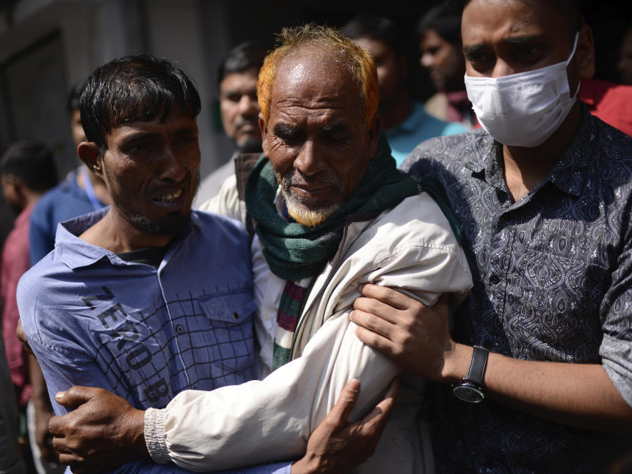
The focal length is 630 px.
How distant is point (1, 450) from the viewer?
2.79 m

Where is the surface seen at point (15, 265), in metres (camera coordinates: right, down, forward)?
(-2.09, 0.20, 4.39)

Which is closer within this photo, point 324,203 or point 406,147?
point 324,203

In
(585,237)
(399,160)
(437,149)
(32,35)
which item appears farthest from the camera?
(32,35)

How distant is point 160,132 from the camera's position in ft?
7.42

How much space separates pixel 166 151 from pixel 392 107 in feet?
7.81

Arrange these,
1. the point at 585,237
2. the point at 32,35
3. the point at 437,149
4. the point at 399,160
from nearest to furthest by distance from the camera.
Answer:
the point at 585,237
the point at 437,149
the point at 399,160
the point at 32,35

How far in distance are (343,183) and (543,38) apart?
82 cm

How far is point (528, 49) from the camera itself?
212 cm

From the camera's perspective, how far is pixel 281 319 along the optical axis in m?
2.28

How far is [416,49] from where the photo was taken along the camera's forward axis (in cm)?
936

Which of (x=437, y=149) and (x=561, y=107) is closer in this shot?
(x=561, y=107)

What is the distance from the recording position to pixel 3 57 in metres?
9.06

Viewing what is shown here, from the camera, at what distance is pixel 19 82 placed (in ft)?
29.1

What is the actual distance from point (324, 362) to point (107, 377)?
758 millimetres

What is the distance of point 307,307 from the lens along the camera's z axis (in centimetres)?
217

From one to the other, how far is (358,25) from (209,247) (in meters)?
2.72

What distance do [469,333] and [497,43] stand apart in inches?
40.0

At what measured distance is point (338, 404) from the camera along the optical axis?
6.62 ft

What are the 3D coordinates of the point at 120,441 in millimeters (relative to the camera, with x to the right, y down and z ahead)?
(-638, 665, 2054)

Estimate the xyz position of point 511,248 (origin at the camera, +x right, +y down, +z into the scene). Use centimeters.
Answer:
(67, 4, 217)

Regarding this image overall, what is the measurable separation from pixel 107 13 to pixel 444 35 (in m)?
3.59

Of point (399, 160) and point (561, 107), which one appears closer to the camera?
point (561, 107)
